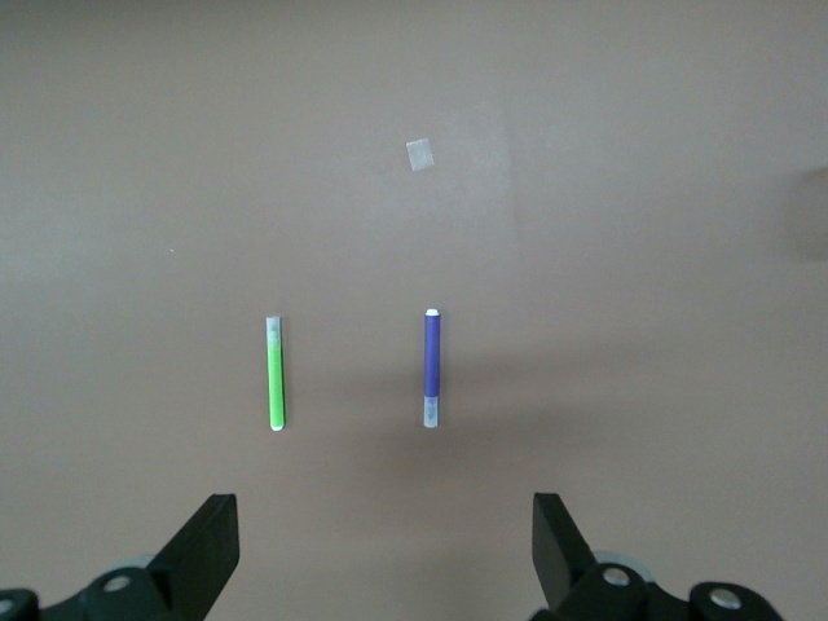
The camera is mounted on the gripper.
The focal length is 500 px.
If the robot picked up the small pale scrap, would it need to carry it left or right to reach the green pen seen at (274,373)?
left
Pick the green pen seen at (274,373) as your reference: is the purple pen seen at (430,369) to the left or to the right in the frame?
right
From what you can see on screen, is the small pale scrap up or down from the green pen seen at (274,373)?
up
